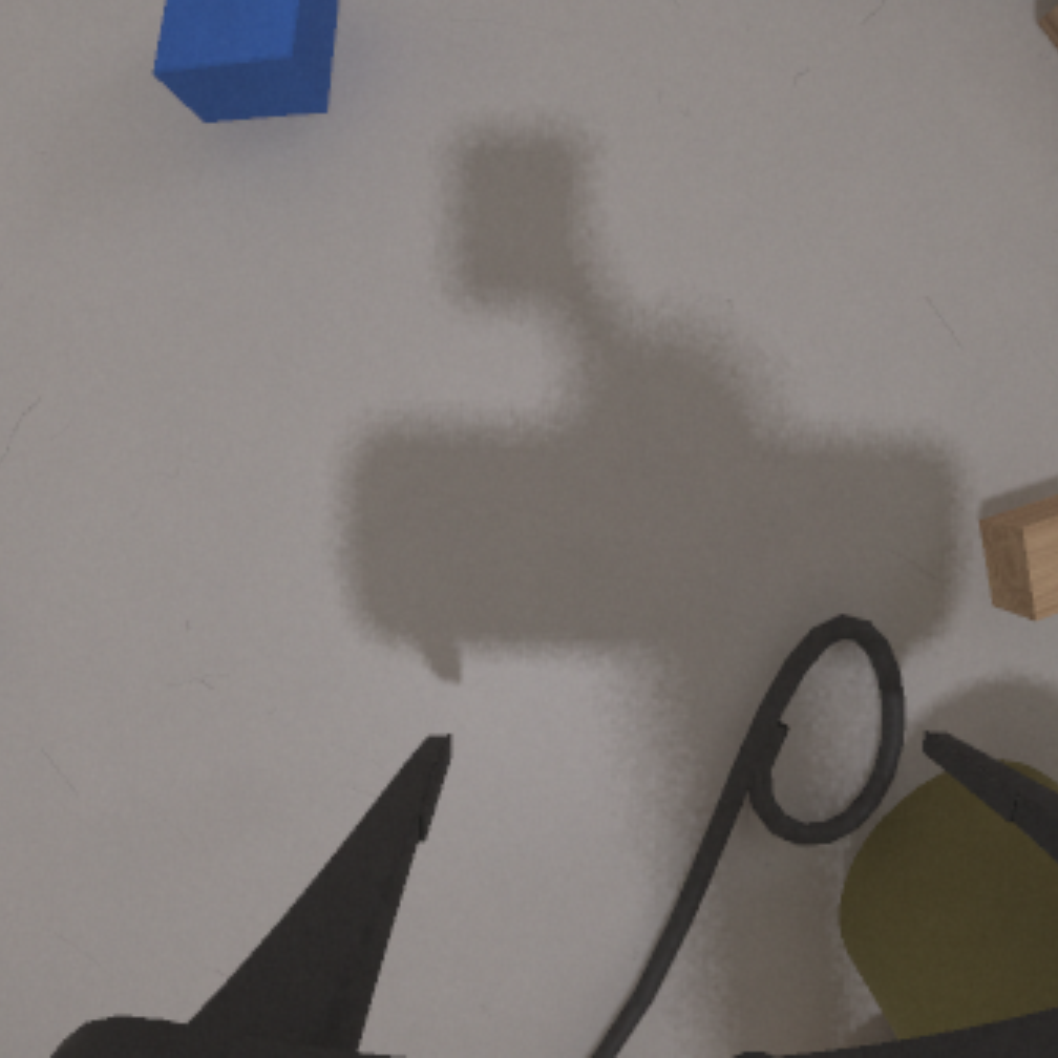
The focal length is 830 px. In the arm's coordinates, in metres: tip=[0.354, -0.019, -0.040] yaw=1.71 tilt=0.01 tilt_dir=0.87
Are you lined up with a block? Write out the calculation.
Block: at (1050, 555)
Spot straight below the gripper: (676, 705)
Error right in the image ≈ 0.085 m
Error up in the image ≈ 0.039 m
Image right, in the arm's axes = (cos(yaw), sin(yaw)) = (cos(1.71), sin(1.71)) = (-0.139, 0.990)
Image up, in the arm's axes = (-sin(yaw), cos(yaw)) = (-0.990, -0.139)
Move = error right × image right + error up × image up = 0.085 × (-0.139, 0.990) + 0.039 × (-0.990, -0.139) = (-0.050, 0.079) m
New position = tip + move = (0.354, -0.019) + (-0.050, 0.079) = (0.304, 0.060) m
Distance to move = √((-0.050)² + 0.079²) = 0.093 m
Lined up (within 0.02 m)? 0.093 ≥ 0.02, so no
